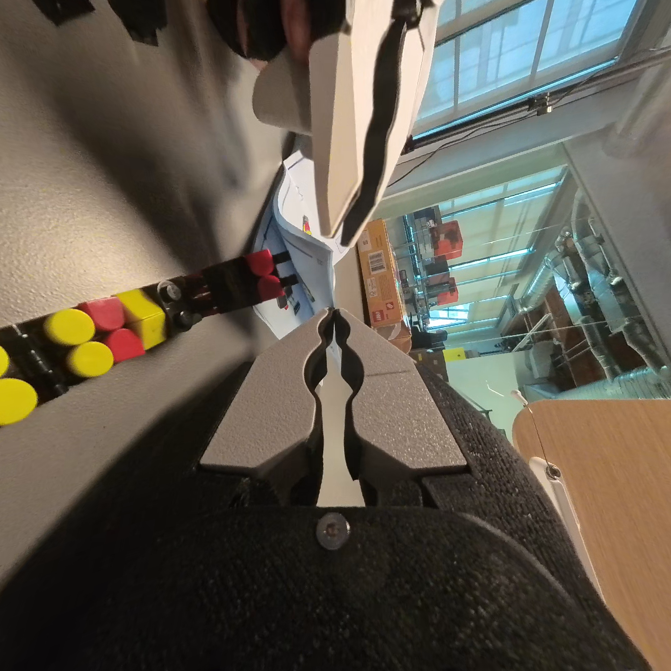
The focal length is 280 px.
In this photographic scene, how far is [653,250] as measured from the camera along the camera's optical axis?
2.265 m

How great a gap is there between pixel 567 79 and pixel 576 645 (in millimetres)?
4107

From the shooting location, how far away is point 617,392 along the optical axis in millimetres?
3329

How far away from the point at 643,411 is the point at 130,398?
458 mm

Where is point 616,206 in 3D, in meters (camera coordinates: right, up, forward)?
(2.462, 1.131, 2.465)

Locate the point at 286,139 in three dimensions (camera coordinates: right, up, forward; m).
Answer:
(-0.040, 0.156, 0.225)

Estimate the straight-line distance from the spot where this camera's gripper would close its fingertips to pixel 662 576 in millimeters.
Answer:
360

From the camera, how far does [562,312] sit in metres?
4.428

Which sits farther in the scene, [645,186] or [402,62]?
[645,186]

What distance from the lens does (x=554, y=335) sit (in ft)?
15.824

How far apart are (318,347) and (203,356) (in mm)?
44

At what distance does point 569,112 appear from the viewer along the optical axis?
2.726m

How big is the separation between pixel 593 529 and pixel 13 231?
413mm

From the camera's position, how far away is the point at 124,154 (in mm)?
90

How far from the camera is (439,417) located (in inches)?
3.00

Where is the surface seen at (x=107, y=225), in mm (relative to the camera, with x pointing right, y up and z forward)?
(-66, 32, 81)

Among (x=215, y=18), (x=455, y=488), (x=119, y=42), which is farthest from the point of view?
(x=215, y=18)

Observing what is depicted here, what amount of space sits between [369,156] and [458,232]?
423.2 centimetres

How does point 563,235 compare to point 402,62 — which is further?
point 563,235

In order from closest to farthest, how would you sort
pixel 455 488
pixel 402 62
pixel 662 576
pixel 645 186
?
pixel 455 488 → pixel 402 62 → pixel 662 576 → pixel 645 186

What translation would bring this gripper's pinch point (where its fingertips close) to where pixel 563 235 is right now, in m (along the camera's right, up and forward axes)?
(2.960, 1.283, 3.506)

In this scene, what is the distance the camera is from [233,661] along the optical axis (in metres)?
0.037

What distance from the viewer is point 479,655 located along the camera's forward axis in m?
0.038

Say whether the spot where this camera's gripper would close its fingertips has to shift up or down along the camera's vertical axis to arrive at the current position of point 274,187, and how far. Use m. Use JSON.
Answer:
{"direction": "up", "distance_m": 0.087}

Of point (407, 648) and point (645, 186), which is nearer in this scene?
point (407, 648)

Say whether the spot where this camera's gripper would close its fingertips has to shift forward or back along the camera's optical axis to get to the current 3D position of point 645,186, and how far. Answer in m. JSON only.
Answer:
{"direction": "forward", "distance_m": 2.265}

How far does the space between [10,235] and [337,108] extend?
101mm
